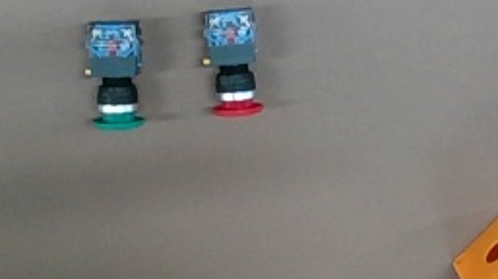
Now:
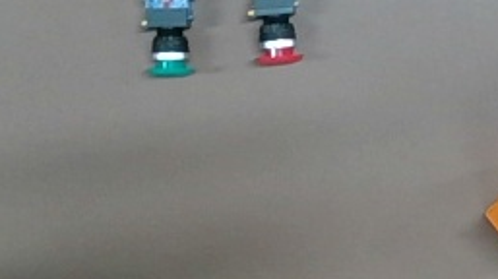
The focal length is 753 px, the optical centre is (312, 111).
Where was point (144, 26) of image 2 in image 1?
[87, 73]
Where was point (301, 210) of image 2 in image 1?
[260, 261]
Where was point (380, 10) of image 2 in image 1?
[347, 55]
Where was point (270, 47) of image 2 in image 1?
[228, 99]
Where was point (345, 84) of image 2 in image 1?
[308, 132]
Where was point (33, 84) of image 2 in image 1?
out of view
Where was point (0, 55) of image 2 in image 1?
out of view
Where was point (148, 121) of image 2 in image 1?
[94, 171]
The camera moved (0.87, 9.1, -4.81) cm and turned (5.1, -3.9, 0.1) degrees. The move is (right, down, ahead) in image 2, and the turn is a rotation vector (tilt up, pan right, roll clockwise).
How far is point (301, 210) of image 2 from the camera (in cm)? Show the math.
In image 1: (260, 261)
Lens distortion: small
Without the rotation = (260, 261) rotated by (-5.1, 3.9, -0.1) degrees = (311, 332)
Disparity in y = 332 - 210 = 122 px
Pixels from centre = 332 - 111 = 221 px
Depth = (focal length · move down - pixels from centre · move ahead) / disparity = (753 · 9.1 - 221 · (-4.81)) / 122 = (6852.3 - (-1063.01)) / 122 = 7915.31 / 122 = 64.9 cm
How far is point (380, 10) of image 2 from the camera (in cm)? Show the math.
In image 1: (347, 55)
Lens distortion: small
Without the rotation = (347, 55) rotated by (-5.1, 3.9, -0.1) degrees = (398, 122)
Disparity in y = 122 - 10 = 112 px
Pixels from centre = 122 - 111 = 11 px
Depth = (focal length · move down - pixels from centre · move ahead) / disparity = (753 · 9.1 - 11 · (-4.81)) / 112 = (6852.3 - (-52.91)) / 112 = 6905.21 / 112 = 61.7 cm
